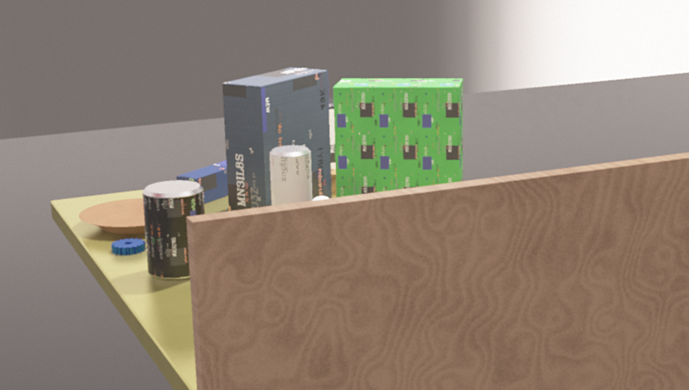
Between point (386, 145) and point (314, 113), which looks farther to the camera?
point (314, 113)

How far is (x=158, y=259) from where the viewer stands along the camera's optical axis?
147.1cm

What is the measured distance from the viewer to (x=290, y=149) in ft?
5.128

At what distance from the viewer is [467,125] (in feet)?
20.048

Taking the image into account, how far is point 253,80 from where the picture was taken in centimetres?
168.4

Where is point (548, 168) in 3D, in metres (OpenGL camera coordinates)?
(0.868, 0.112, -5.144)

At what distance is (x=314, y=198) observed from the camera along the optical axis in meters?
1.709

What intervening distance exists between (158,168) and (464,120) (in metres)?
1.715

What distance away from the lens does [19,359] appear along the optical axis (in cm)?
318.1

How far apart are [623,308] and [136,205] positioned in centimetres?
81.9

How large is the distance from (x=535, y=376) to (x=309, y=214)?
0.306 m

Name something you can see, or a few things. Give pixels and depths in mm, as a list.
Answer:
- can (170, 227): 1455 mm

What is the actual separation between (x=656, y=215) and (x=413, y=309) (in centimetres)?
27.7

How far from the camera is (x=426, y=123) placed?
1.525 metres

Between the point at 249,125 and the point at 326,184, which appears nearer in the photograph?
the point at 249,125

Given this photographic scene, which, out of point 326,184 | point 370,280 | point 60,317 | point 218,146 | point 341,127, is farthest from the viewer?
point 218,146

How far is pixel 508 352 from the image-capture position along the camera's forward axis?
118.6 cm

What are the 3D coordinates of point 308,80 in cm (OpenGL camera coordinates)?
(-5.2, 16.3, -172.6)
